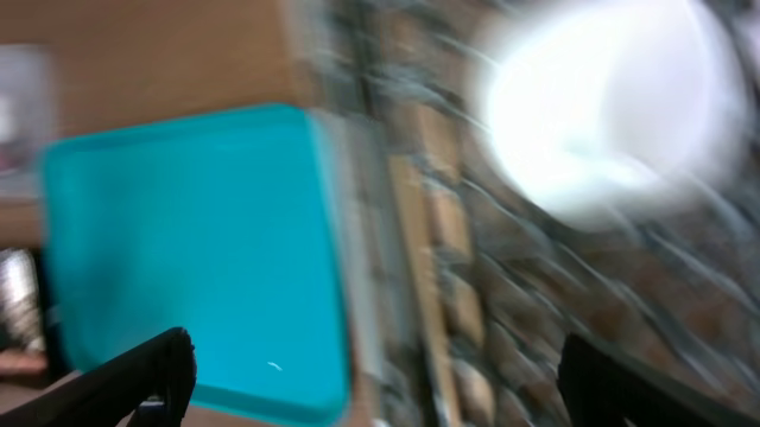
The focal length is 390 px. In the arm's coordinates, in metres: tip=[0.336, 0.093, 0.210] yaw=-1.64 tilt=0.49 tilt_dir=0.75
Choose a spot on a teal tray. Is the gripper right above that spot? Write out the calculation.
Teal tray: at (191, 242)
Going straight down, the gripper lands at: (480, 233)
Offset right in the picture ≈ -0.302 m
Offset up in the picture ≈ -0.030 m
Picture right, in the arm's axes = (cos(yaw), sin(yaw)) = (cos(-1.64), sin(-1.64)) = (-0.069, -0.998)
Picture up, in the arm's axes = (-sin(yaw), cos(yaw)) = (0.998, -0.069)
Move = offset right × picture right + offset up × picture up = -0.302 × (-0.069, -0.998) + (-0.030) × (0.998, -0.069) = (-0.009, 0.303) m
Target = tip + move = (0.336, 0.093) + (-0.009, 0.303) = (0.327, 0.396) m
Length of the move = √((-0.009)² + 0.303²) = 0.303 m
Lined up (within 0.02 m)? 0.303 ≥ 0.02, so no
